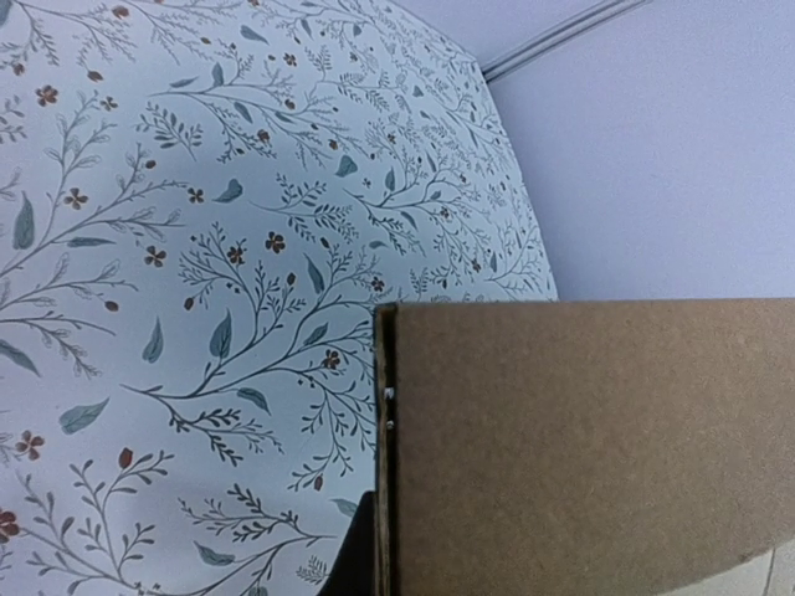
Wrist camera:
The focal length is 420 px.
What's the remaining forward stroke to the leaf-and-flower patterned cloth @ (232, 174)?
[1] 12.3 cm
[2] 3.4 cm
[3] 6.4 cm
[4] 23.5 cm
[4] 23.5 cm

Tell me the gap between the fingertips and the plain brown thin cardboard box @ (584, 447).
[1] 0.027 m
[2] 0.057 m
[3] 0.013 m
[2] 0.057 m

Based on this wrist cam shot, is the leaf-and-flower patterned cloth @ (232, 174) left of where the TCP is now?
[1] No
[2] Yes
[2] Yes

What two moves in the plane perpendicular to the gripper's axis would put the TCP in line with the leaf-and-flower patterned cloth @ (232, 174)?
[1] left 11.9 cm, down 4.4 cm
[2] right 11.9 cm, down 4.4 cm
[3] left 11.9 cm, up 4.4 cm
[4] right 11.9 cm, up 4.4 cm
[3] left 11.9 cm, up 4.4 cm

